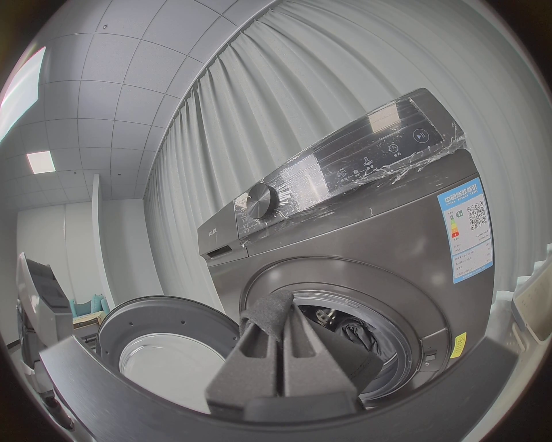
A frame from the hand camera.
1. In terms of depth, which comes first from the camera: the spot at (239, 179) or the spot at (325, 112)?
Options: the spot at (325, 112) | the spot at (239, 179)
the spot at (325, 112)
2. For the spot at (217, 100) and the spot at (357, 215), how much farther from the camera is the first?
Options: 39.6 cm | 157.2 cm | 99.3 cm | 62.7 cm
99.3 cm
3. what is distance of the spot at (291, 130) to the camera
Options: 83.0 cm | 46.7 cm | 26.3 cm
83.0 cm
4. How much distance separates the camera from the spot at (344, 177)?
Options: 24.3 cm | 11.9 cm | 34.9 cm | 17.0 cm
17.0 cm
5. Where along the depth axis is the spot at (253, 92), counting from the camera?
Options: 62.0 cm | 88.3 cm | 125.7 cm
88.3 cm
6. Kindly provide the distance between the spot at (217, 100) and the spot at (239, 179).
Options: 95.6 cm | 181.8 cm
95.6 cm
